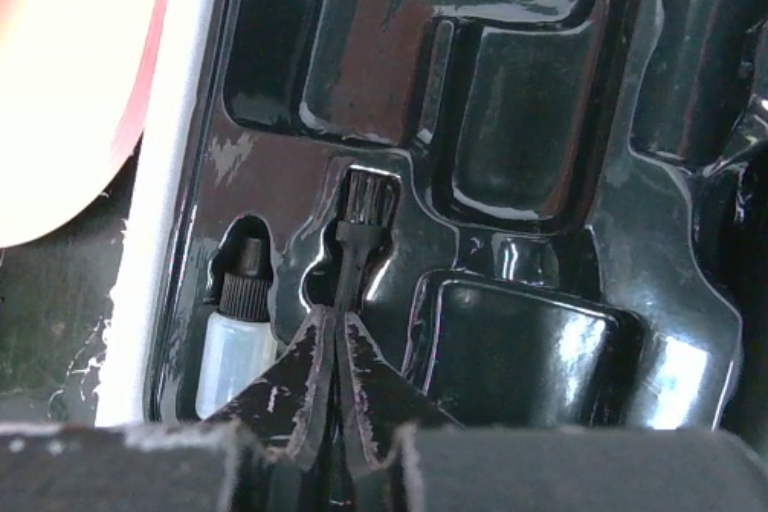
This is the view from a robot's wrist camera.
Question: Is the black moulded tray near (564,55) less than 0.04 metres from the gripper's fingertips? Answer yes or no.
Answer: no

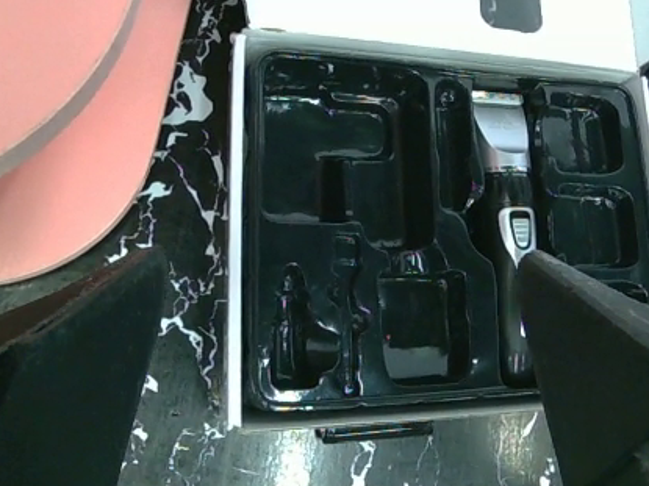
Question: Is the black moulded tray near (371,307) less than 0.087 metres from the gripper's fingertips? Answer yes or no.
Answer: no

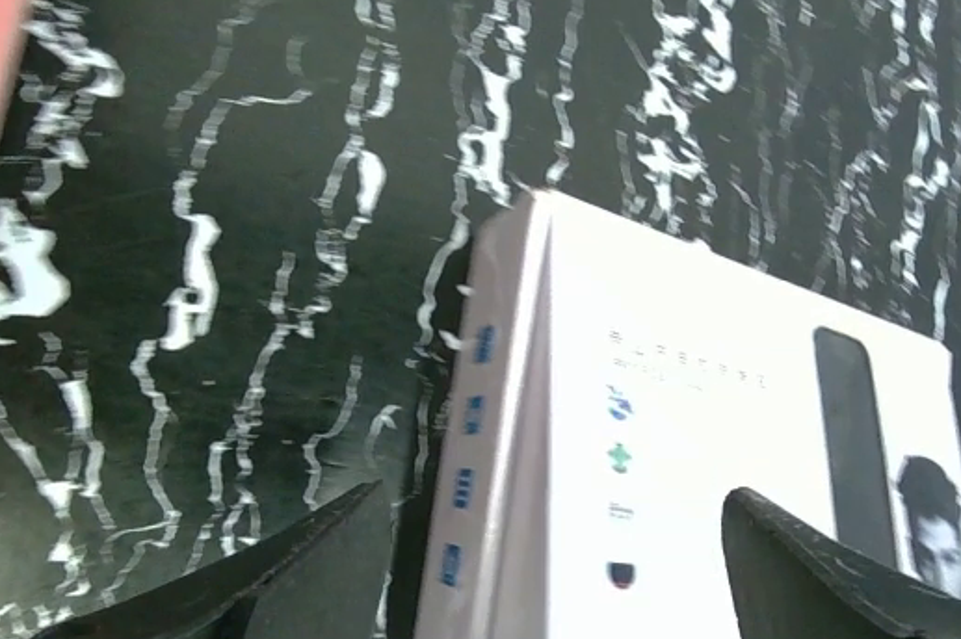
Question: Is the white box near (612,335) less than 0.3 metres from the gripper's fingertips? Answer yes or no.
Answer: yes

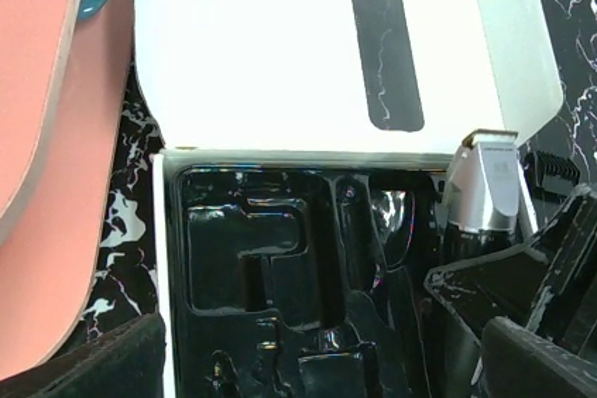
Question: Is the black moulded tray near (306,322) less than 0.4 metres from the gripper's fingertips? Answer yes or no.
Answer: yes

